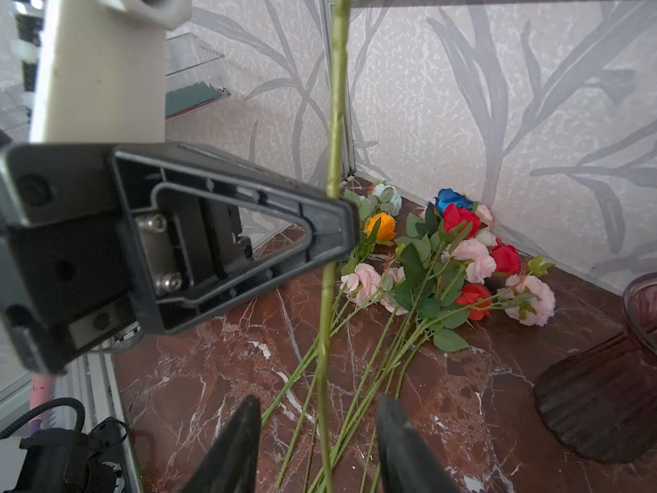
The scene depth at point column 162, row 263 is 10 centimeters.
Measured from the camera, point column 189, row 404 is 45 centimeters away.
A straight line from point column 376, row 192 to point column 162, row 263 would be 59 centimeters long.
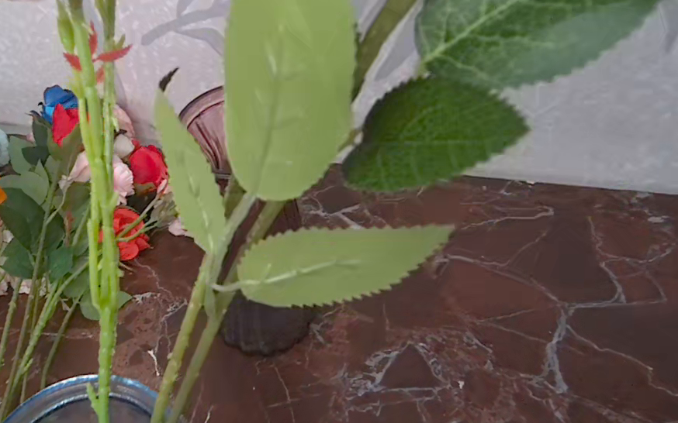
The scene depth at point column 5, row 394 is 43 centimeters.
Measured from the camera, point column 139, row 253 is 55 centimeters away.
A straight line from point column 139, row 253 to point column 535, row 302 would be 38 centimeters long.
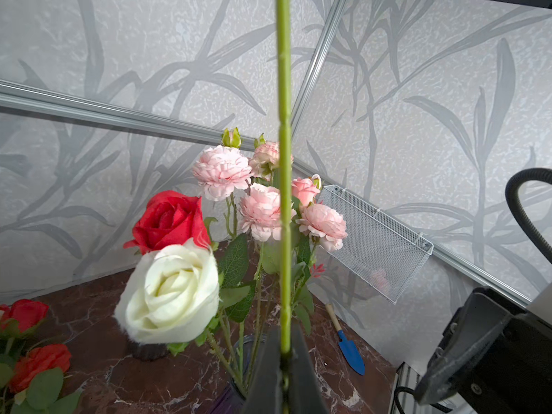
The scene depth at point column 536, row 85 is 52 centimeters.
Measured from the camera, point column 415, row 357 is 73 centimeters away.
A straight line from point column 167, row 32 to point column 315, row 44 would be 51 centimeters long.
